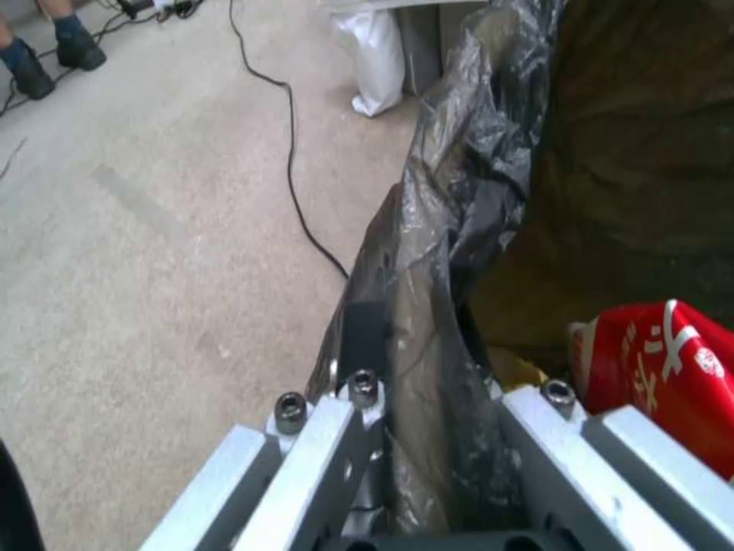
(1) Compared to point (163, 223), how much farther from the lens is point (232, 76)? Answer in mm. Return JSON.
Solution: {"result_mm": 310}
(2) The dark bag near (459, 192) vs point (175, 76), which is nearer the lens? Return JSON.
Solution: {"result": "dark bag near (459, 192)"}
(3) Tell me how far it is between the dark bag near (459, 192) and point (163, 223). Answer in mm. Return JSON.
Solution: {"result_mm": 890}
